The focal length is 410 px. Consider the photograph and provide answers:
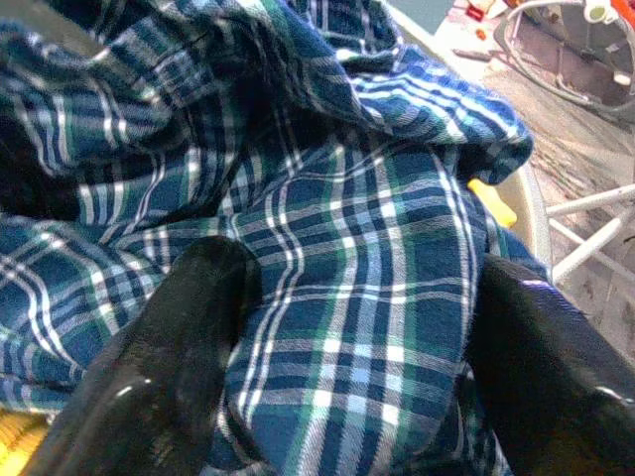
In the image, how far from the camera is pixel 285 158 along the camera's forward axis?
10.8 centimetres

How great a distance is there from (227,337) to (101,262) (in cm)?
4.3

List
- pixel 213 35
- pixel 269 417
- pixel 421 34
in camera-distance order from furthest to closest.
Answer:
pixel 421 34 → pixel 213 35 → pixel 269 417

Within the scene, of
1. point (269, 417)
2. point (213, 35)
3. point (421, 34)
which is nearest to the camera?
point (269, 417)

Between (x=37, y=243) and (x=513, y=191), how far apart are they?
0.701 feet

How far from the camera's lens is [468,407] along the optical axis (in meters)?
0.08

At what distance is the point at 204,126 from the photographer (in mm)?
103

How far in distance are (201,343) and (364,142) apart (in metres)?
0.06

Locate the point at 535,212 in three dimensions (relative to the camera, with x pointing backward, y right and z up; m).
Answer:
(-0.208, 0.109, 0.013)

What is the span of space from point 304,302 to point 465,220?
37mm

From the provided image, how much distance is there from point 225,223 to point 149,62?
41 millimetres

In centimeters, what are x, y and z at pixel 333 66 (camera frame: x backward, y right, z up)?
(-8.7, 0.2, 3.7)

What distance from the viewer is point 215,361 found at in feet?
0.23

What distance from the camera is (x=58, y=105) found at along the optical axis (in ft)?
0.30

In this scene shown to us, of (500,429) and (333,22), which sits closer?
(500,429)

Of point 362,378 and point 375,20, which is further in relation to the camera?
point 375,20

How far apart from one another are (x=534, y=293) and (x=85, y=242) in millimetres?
102

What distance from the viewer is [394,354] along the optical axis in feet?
0.23

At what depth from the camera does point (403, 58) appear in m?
0.10

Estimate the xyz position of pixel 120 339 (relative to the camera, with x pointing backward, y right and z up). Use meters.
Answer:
(-0.063, -0.032, -0.016)

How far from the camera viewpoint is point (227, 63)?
3.74 inches

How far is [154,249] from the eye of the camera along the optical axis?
10.5cm
